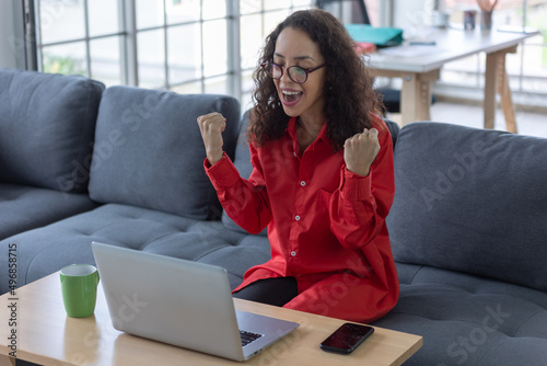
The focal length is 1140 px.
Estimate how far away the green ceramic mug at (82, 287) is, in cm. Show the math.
Edge pixels: (79, 263), (79, 318)
True size across the line of sight ≈ 11.3 cm
Apparent size = 318 - 263 = 55 px
Distance = focal length · true size / apparent size = 1140 · 11.3 / 55 = 234.2 cm
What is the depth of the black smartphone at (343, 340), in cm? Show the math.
Edge pixels: (320, 348), (374, 329)
True size across the line of sight ≈ 11.3 cm
Apparent size = √((374 - 320)² + (348 - 329)²) = 57 px
Distance = focal length · true size / apparent size = 1140 · 11.3 / 57 = 226.0 cm
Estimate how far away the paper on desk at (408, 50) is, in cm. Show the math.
Edge pixels: (378, 50), (446, 50)
True size across the line of sight ≈ 29.7 cm
Apparent size = 446 - 378 = 68 px
Distance = focal length · true size / apparent size = 1140 · 29.7 / 68 = 497.9 cm
